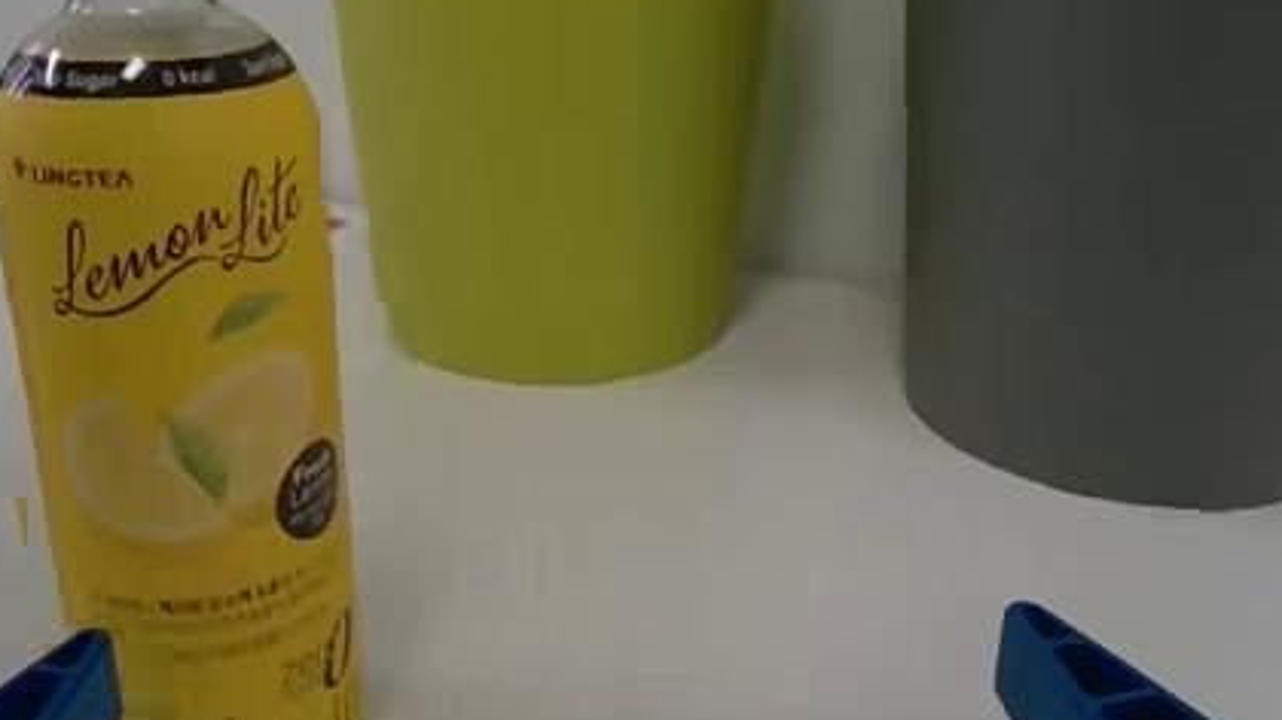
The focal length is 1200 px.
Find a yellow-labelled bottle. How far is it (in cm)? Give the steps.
Location: (178, 331)
Opposite edges: (15, 345), (333, 308)
Size in pixels = sqrt((333 - 15)^2 + (345 - 308)^2) = 320 px
Real size: about 6.1 cm
Distance from the camera = focal length * real size / size in pixels = 1200 * 6.1 / 320 = 22.9 cm
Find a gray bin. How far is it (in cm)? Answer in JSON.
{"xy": [1112, 120], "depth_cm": 35.1}
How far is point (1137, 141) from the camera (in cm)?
35.0
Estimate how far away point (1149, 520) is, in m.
0.383
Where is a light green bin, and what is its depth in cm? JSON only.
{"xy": [560, 74], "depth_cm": 43.3}
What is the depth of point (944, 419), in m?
0.436
